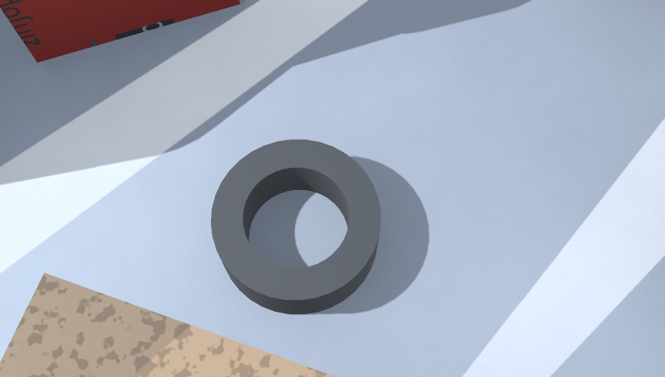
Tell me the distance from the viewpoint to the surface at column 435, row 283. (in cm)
25.7cm.
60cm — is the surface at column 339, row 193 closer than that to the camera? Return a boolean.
True
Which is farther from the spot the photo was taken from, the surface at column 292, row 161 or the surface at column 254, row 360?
The surface at column 292, row 161.
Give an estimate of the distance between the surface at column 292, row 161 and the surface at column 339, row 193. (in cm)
1.8cm.
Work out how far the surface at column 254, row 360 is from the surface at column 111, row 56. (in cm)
18.6cm.
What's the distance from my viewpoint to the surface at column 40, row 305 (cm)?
13.3cm.
